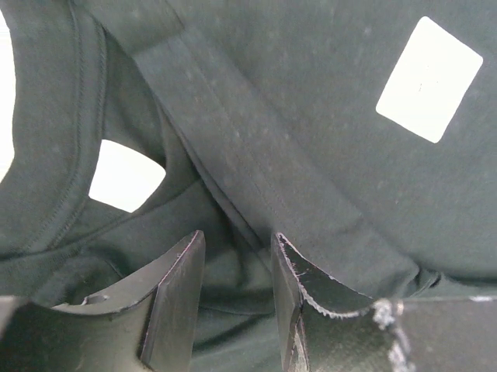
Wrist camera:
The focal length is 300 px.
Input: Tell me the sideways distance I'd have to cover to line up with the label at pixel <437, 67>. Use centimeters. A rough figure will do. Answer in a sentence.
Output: The left-right offset of the label at pixel <437, 67> with respect to the end effector is 11 centimetres to the right.
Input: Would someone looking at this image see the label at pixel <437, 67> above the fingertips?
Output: Yes.
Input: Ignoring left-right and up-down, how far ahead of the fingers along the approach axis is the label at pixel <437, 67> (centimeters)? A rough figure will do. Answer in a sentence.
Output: For the fingertips to be even with the label at pixel <437, 67>, the arm must advance 7 centimetres.
